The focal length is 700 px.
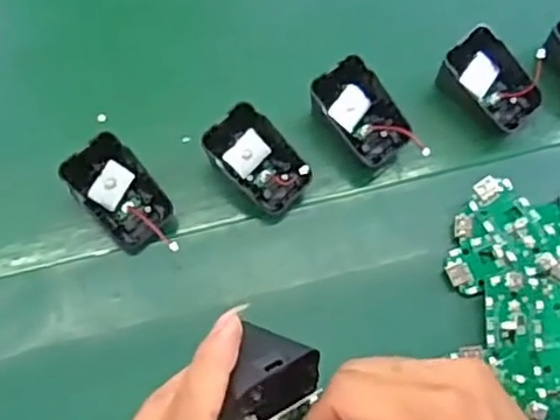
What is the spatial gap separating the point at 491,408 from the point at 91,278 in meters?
0.267

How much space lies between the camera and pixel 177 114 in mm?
507

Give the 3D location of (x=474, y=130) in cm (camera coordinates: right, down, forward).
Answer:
(13.4, -5.6, 49.5)

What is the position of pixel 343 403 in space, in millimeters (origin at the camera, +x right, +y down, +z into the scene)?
(24, 73, 272)

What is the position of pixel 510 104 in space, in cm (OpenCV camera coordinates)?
(15.7, -7.3, 48.9)

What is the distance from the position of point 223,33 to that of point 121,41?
7.8cm

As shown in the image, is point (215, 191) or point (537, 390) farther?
point (215, 191)

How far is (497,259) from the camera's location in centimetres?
44.2

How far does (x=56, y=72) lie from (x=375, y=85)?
9.29 inches

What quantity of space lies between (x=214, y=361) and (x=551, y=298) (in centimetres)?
24.5

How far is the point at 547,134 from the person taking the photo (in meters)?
0.494

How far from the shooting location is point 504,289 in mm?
428

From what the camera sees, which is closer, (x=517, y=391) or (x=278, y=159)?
(x=517, y=391)

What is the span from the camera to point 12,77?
0.512m

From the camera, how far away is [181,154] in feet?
1.618

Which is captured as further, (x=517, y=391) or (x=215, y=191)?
(x=215, y=191)

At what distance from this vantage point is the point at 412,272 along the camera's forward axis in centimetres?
44.4

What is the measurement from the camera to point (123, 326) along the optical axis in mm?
427

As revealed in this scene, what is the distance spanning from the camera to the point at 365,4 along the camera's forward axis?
1.760 ft

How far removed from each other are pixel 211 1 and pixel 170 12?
33 millimetres

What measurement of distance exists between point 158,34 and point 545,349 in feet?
1.136
